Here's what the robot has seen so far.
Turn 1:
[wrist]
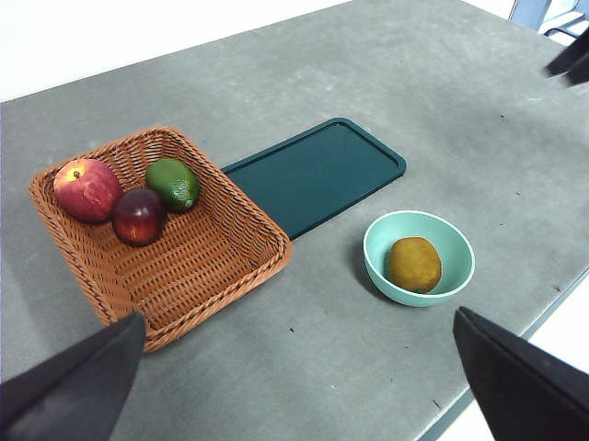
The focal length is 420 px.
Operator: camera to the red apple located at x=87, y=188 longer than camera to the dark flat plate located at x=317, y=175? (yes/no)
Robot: No
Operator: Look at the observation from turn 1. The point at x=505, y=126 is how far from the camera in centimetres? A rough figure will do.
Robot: 72
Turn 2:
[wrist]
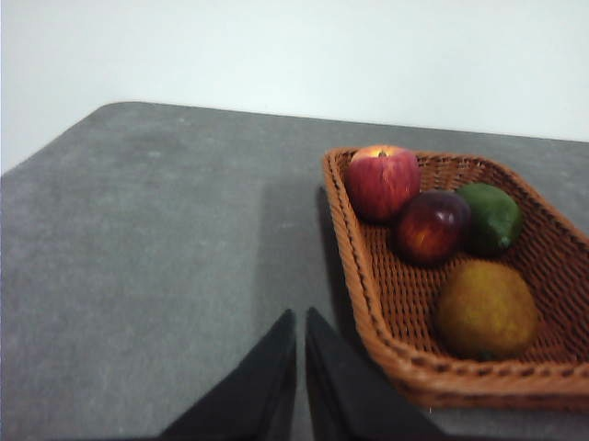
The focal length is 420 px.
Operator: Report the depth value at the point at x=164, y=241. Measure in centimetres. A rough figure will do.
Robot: 37
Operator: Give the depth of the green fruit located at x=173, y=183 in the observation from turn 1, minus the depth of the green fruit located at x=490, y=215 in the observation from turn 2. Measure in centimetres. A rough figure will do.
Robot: 15
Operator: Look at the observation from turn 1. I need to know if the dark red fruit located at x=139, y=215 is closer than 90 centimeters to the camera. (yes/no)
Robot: Yes
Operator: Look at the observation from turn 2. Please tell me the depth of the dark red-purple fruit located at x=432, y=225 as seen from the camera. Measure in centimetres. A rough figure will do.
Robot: 33
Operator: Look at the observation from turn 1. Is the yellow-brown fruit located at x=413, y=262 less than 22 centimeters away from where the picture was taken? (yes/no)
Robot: No
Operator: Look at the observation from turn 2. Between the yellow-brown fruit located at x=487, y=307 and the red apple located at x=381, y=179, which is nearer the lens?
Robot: yellow-brown fruit
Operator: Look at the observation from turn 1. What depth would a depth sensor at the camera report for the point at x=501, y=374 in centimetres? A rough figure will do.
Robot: 10
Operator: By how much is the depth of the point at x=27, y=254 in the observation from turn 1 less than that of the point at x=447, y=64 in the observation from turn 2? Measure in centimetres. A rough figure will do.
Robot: 18
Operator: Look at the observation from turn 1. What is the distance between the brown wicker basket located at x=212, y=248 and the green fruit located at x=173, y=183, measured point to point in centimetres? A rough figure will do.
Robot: 9
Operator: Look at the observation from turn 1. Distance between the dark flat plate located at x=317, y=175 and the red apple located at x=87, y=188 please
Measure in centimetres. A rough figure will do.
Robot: 30
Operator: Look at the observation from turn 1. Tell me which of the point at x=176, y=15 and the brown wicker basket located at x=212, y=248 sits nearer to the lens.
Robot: brown wicker basket located at x=212, y=248
